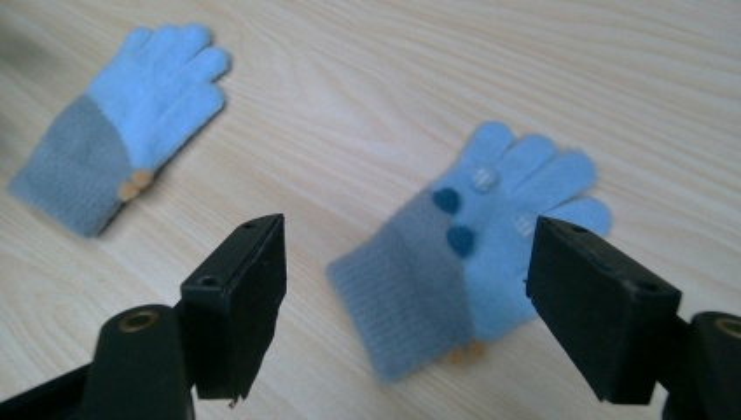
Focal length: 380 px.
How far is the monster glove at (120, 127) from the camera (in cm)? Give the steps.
Real span ≈ 13.2 cm
Edges: (42, 209), (209, 35)
Span in the image = sqrt((209 - 42)^2 + (209 - 35)^2) = 241 px
Depth = focal length * real span / span in the image = 380 * 13.2 / 241 = 20.8 cm
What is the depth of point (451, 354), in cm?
15.5
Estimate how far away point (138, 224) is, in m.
0.201
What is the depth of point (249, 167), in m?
0.204
